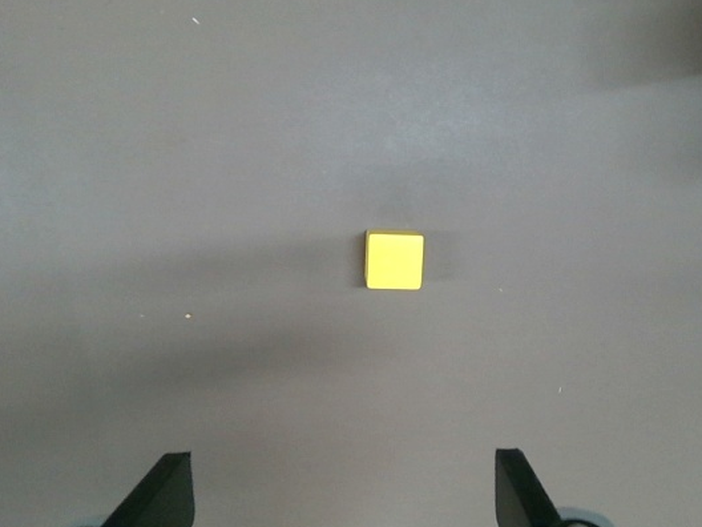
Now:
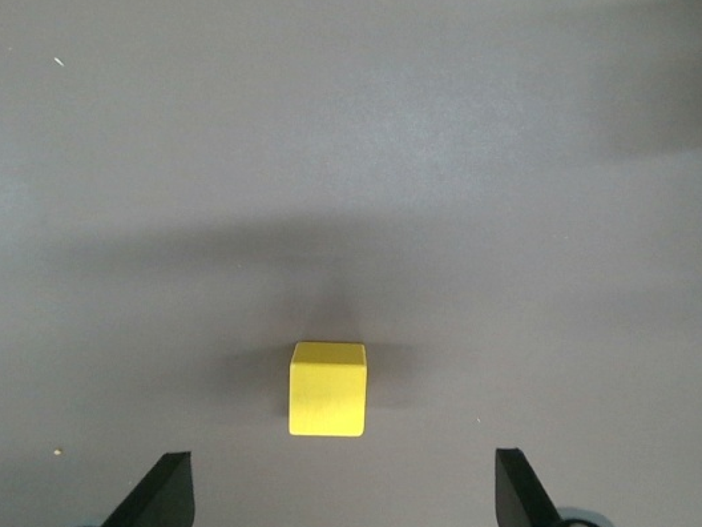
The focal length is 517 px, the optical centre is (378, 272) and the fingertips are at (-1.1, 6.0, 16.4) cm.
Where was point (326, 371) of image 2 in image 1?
[394, 238]
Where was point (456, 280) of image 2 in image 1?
[486, 183]
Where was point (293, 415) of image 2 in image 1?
[368, 273]
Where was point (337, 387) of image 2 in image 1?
[402, 252]
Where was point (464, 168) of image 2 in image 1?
[489, 98]
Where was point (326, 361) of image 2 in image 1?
[393, 233]
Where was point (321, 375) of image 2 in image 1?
[390, 241]
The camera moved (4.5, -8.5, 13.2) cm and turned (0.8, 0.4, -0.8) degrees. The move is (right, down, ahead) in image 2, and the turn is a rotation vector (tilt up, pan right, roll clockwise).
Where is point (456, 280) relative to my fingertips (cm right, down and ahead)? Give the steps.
Match in image 1: (486, 183)
Lens distortion: small
Without the rotation = (486, 183) rotated by (-0.8, -0.4, 0.8) degrees = (483, 192)
Shift in y = 192 - 280 = -88 px
Pixels from centre = 192 - 272 = -80 px
Depth = (focal length × move down - pixels from centre × move ahead) / shift = (517 × (-8.5) - (-80) × 13.2) / (-88) = (-4394.5 - (-1056)) / (-88) = -3338.5 / (-88) = 37.9 cm
Right of the camera = (x - centre x) × depth / focal length = (456 - 378) × 37.9 / 517 = 5.7 cm
Down from the camera = (y - centre y) × depth / focal length = (280 - 272) × 37.9 / 517 = 0.6 cm
From the fingertips = (right, down, depth) - fingertips = (5.7, 0.6, 37.9) - (-1.1, 6.0, 16.4) = (6.8, -5.4, 21.5) cm
If I closed now, would that point be between the fingertips? no
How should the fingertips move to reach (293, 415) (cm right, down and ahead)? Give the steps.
Match in image 1: (368, 273)
Lens distortion: small
Without the rotation = (368, 273) rotated by (-0.8, -0.4, 0.8) degrees = (364, 280)
Shift in y = 280 - 415 = -135 px
Pixels from centre = 280 - 272 = 8 px
Depth = (focal length × move down - pixels from centre × move ahead) / shift = (517 × (-8.5) - 8 × 13.2) / (-135) = (-4394.5 - 105.6) / (-135) = -4500.1 / (-135) = 33.3 cm
Right of the camera = (x - centre x) × depth / focal length = (293 - 378) × 33.3 / 517 = -5.5 cm
Down from the camera = (y - centre y) × depth / focal length = (415 - 272) × 33.3 / 517 = 9.2 cm
From the fingertips = (right, down, depth) - fingertips = (-5.5, 9.2, 33.3) - (-1.1, 6.0, 16.4) = (-4.4, 3.2, 16.9) cm
If I closed now, would that point be between the fingertips? no
